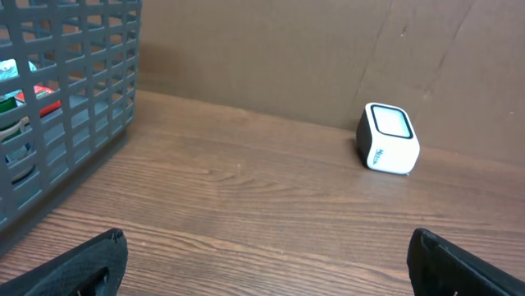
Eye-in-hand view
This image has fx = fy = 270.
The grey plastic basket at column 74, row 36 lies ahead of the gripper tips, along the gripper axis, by 18.9 cm.
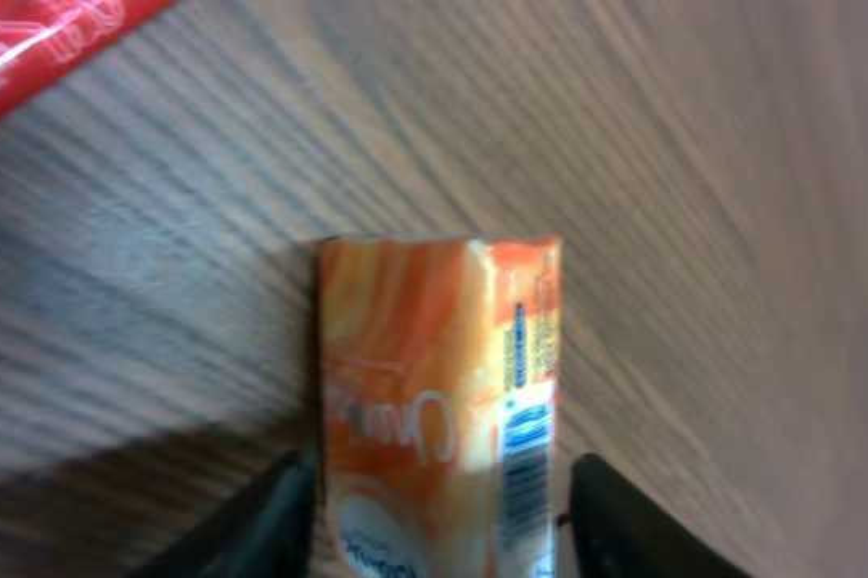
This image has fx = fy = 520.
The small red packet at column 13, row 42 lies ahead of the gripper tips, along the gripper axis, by 1.2 cm.
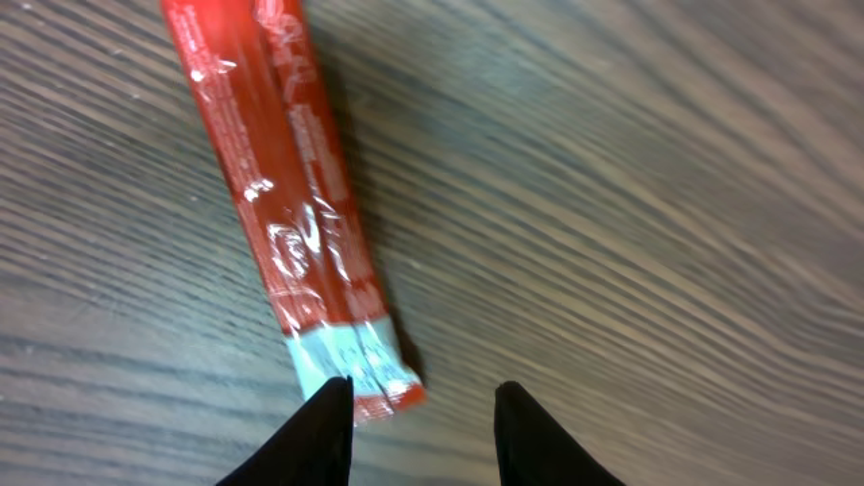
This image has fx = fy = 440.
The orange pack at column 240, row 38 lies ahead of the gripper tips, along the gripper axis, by 3.5 cm.
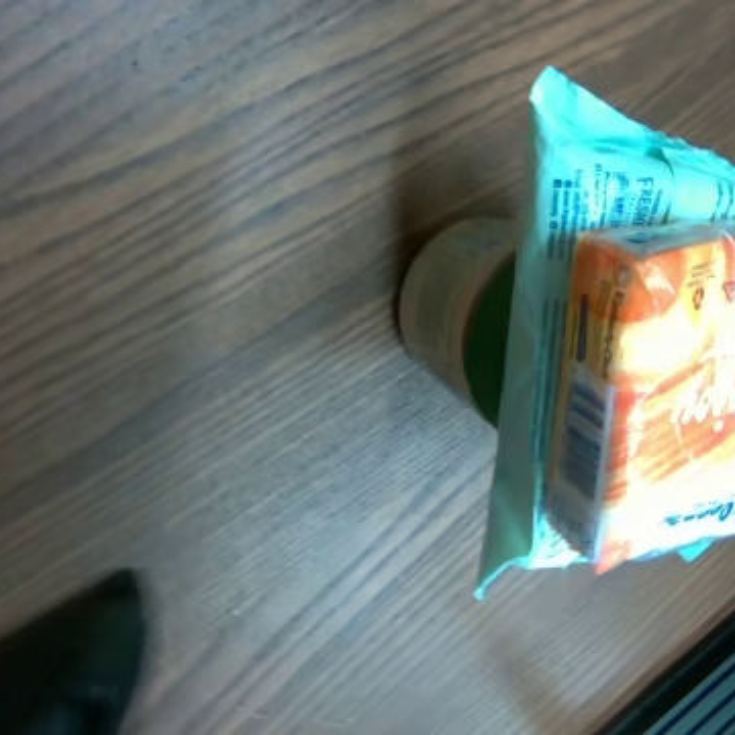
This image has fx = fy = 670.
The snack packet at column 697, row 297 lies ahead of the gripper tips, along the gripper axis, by 5.3 cm.
